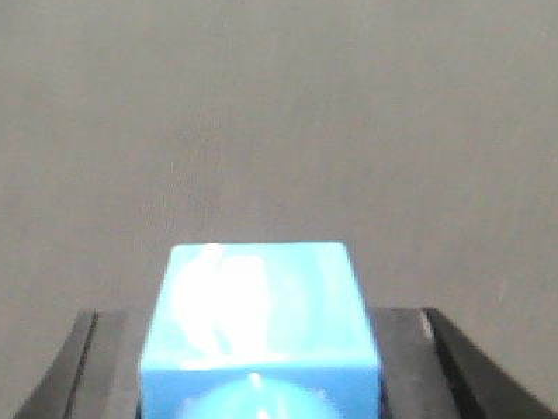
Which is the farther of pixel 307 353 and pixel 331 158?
pixel 331 158

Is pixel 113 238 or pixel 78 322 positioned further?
pixel 113 238

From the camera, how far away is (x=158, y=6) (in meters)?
0.593

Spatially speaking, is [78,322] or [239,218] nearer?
[78,322]

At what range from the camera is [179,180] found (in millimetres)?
448

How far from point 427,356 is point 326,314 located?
1.6 cm

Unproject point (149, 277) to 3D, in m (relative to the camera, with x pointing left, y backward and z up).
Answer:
(0.074, -0.396, -0.039)

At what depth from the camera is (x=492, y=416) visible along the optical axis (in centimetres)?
8.6

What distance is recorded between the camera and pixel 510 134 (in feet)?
1.513

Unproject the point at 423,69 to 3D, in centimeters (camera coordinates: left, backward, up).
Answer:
(-10.6, -51.1, 10.3)

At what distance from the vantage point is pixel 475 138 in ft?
1.508

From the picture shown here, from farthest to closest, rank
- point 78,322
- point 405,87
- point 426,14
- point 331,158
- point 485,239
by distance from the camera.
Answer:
point 426,14 → point 405,87 → point 331,158 → point 485,239 → point 78,322

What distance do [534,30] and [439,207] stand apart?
8.04 inches

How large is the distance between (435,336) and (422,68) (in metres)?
0.432

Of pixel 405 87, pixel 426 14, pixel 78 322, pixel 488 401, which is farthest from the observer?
pixel 426 14

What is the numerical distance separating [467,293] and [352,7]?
290 millimetres

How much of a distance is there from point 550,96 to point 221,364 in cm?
44.8

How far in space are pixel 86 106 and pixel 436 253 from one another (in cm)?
27.4

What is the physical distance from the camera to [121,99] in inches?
20.03

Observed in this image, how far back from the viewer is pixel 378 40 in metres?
0.540

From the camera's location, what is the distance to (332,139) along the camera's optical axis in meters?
0.467

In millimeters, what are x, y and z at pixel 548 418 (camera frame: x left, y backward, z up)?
(-33, -89, -26)

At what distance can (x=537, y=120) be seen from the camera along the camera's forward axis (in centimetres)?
46.9
